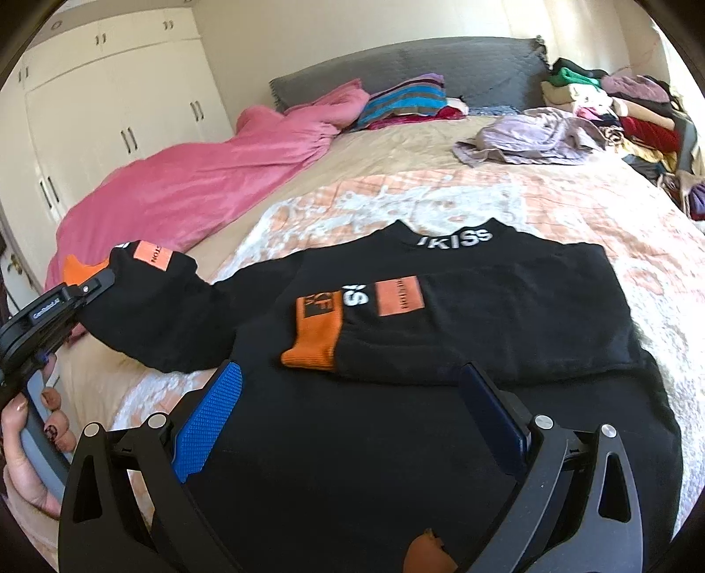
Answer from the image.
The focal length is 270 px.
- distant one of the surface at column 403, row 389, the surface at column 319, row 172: The surface at column 319, row 172.
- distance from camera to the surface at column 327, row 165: 88.1 cm.
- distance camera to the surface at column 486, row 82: 122.9 cm.
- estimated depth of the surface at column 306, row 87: 168.4 cm.
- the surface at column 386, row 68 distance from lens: 143.0 cm.
